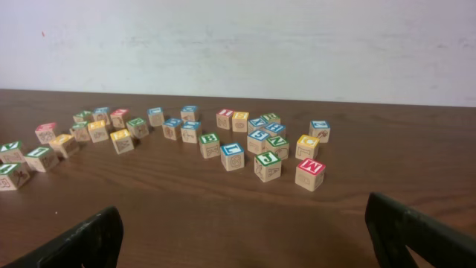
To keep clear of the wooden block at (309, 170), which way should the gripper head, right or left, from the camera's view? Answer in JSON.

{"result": "left"}

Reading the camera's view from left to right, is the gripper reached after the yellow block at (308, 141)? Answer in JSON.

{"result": "no"}

